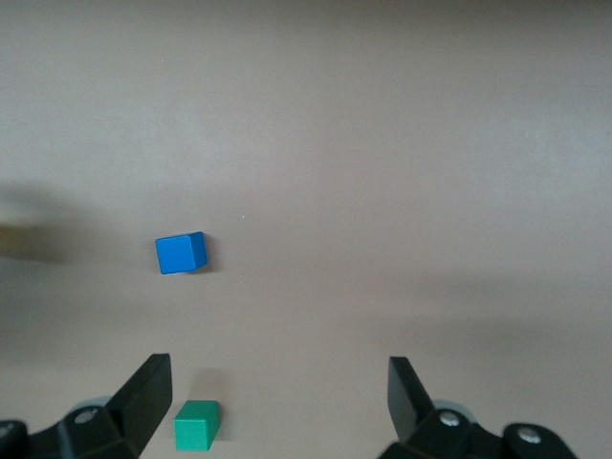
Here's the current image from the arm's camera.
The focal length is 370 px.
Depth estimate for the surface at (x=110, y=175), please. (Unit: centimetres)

54.2 cm

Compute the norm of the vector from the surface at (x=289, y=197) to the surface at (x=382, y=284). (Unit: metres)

0.184 m

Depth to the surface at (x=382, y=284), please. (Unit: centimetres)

53.5 cm

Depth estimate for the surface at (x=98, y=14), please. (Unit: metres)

0.521 m

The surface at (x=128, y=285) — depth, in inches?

21.9 in

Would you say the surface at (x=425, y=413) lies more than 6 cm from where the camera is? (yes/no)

yes

